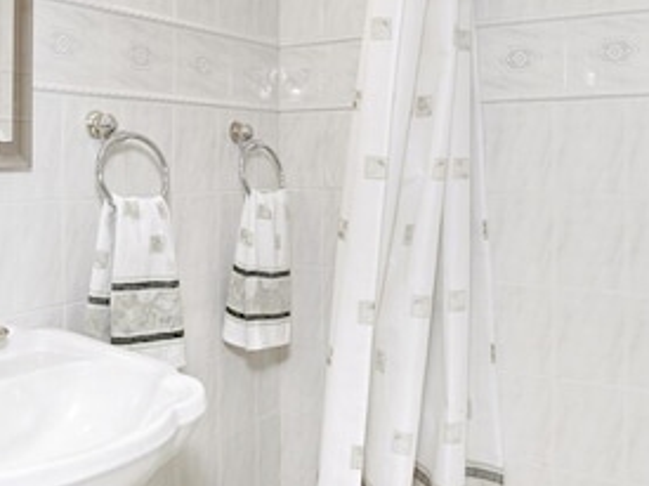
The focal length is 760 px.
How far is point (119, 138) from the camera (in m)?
1.700
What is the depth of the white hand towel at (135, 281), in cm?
162.5
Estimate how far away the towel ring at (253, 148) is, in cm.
210.9
